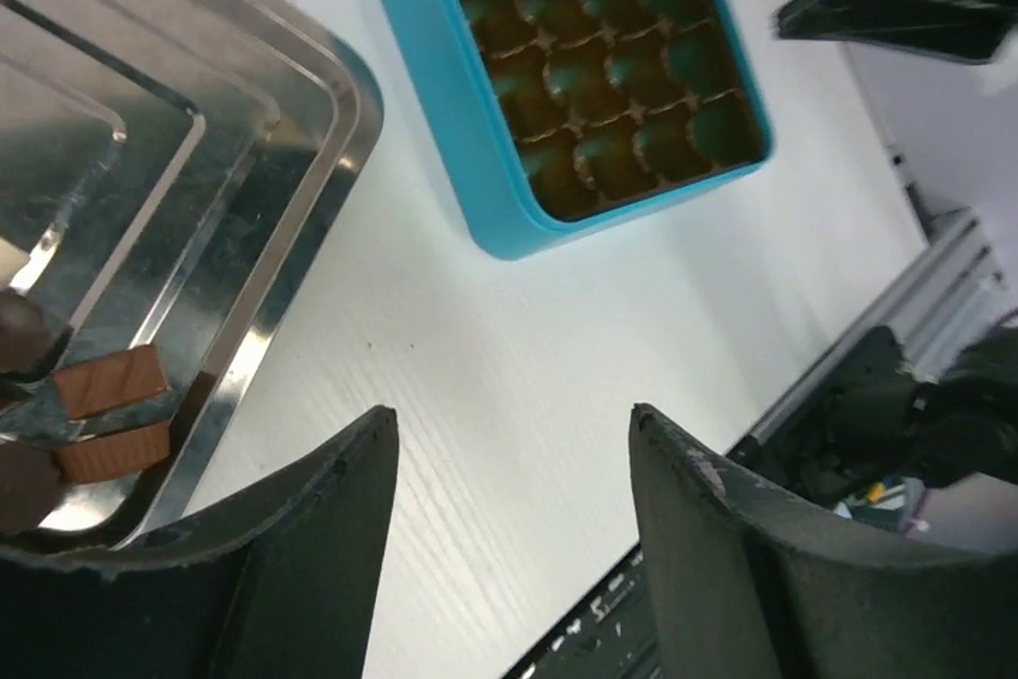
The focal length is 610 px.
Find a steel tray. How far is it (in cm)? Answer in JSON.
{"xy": [154, 140], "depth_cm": 25.2}
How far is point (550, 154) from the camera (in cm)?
30.4
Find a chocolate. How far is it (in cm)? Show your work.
Position in the image: (108, 382)
Edges: (102, 357), (118, 407)
Size in pixels = sqrt((118 - 102)^2 + (407 - 357)^2) = 52 px
True size ≈ 1.9 cm
Depth = focal length * true size / size in pixels = 610 * 1.9 / 52 = 22.3 cm
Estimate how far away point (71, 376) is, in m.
0.219
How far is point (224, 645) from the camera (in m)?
0.060
